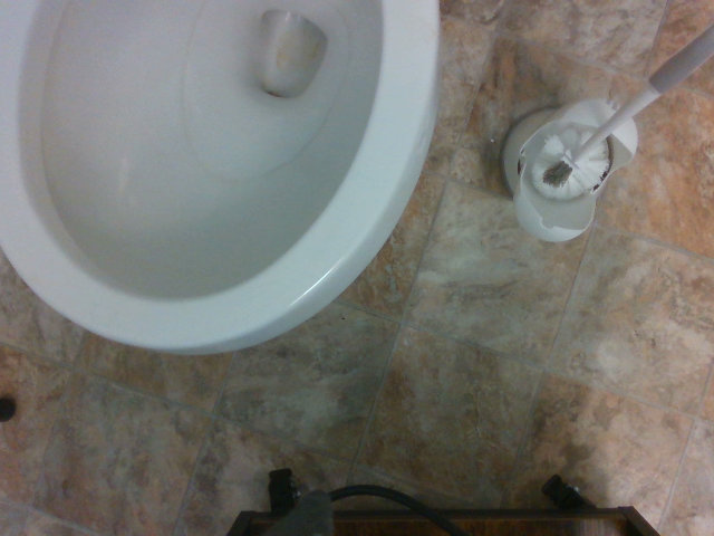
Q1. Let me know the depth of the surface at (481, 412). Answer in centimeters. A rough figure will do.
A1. 87

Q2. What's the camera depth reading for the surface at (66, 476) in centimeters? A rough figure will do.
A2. 89

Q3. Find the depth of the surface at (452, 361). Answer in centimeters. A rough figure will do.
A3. 87

